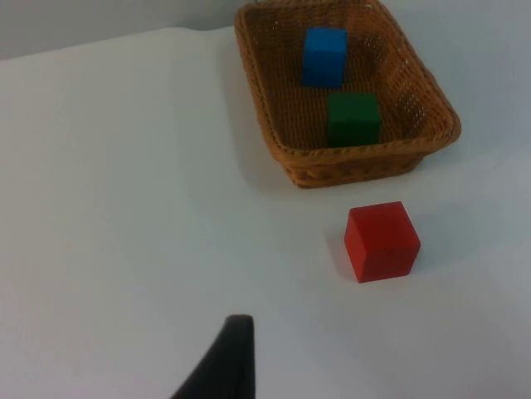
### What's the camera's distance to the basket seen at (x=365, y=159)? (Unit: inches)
19.0 in.

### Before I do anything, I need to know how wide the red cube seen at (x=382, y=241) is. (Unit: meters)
0.068 m.

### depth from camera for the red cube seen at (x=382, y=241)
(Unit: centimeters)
43.2 cm.

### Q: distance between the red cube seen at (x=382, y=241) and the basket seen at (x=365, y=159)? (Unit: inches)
3.6 in.

